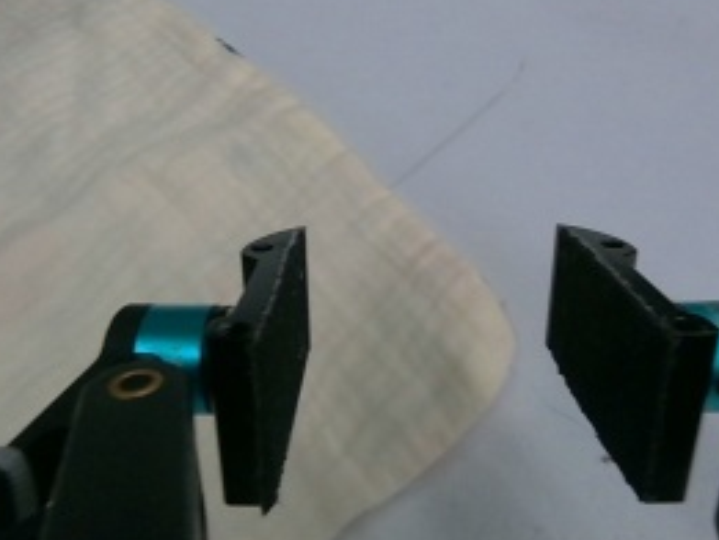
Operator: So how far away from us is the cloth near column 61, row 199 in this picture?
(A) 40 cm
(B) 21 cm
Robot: (B) 21 cm
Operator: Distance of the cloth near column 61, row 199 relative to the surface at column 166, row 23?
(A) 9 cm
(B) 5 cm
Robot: (A) 9 cm
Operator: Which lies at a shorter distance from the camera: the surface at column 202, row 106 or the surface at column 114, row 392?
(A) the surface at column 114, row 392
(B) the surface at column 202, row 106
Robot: (A) the surface at column 114, row 392
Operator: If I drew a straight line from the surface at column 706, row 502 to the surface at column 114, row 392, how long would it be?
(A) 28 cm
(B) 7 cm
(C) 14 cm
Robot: (C) 14 cm
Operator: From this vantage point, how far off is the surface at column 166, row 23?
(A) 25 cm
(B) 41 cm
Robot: (A) 25 cm
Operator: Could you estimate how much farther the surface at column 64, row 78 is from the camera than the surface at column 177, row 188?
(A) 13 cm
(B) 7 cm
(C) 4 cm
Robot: (C) 4 cm
